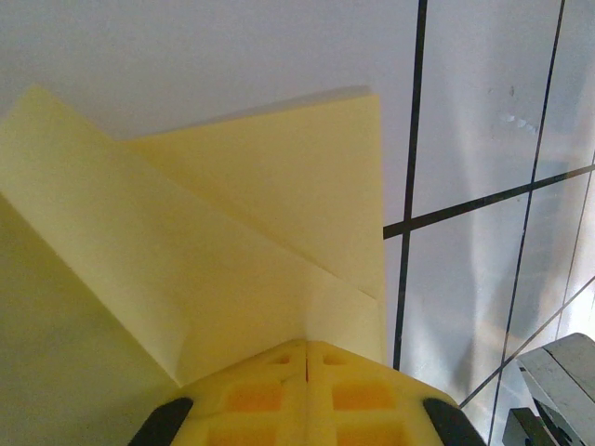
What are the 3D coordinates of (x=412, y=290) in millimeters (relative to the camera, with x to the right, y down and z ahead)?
(39, 22, 123)

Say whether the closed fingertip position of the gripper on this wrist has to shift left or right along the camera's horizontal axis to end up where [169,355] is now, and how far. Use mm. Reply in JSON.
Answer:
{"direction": "left", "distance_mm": 26}

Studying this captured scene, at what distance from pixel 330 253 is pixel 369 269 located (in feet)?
0.059

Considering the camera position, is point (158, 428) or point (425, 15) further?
point (425, 15)

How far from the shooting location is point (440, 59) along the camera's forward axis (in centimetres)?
10.6

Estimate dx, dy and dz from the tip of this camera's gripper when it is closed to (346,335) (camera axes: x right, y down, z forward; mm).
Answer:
(13, -2, 11)

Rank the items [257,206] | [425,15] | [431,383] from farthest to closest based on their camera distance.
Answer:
[431,383], [425,15], [257,206]

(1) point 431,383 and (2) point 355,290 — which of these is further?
(1) point 431,383

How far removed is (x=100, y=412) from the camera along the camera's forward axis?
0.212 ft

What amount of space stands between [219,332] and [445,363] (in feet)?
0.379

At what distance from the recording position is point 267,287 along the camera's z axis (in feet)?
0.271

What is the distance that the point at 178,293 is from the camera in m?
0.069

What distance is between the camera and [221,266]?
2.92 inches

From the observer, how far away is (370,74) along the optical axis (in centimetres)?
8.9

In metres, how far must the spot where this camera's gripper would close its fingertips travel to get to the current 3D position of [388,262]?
0.039

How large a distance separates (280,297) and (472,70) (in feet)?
0.316

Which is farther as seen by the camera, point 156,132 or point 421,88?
point 421,88

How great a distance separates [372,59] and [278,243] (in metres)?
0.050

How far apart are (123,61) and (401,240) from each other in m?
0.087

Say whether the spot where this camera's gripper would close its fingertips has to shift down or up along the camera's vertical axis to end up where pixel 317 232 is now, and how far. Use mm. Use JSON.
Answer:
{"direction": "up", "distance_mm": 32}

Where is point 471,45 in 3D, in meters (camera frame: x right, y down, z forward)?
(0.056, -0.057, 0.115)

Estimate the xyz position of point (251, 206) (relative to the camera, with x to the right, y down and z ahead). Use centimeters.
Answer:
(-0.9, -0.4, 7.5)

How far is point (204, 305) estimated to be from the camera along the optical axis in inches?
2.88

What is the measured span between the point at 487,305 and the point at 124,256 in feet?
0.534

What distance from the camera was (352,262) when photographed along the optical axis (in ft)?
0.328

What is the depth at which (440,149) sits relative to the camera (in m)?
0.116

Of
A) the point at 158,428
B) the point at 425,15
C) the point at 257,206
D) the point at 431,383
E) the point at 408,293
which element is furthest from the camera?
the point at 431,383
